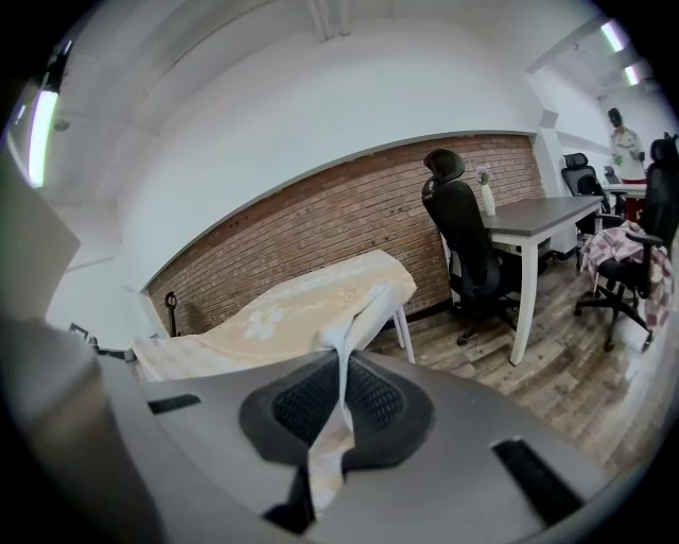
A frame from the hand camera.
Operator: Find out if the point at (446, 143) is farther than 1 foot from the camera
Robot: Yes.
Operator: the point at (210, 289) vs the point at (456, 152), which is further away
Robot: point at (210, 289)
Operator: How far into the scene is the point at (453, 260), counting from the camera in feet? Just the number.
Robot: 3.0
Operator: From the viewpoint of this shot, is the point at (277, 269) under 10 feet away?
Robot: Yes.
Operator: What's the depth to the point at (267, 238) in feet? Just the number.
Robot: 4.3
Operator: Depth reading at the point at (385, 241) in feet? Just the number.
Robot: 4.1
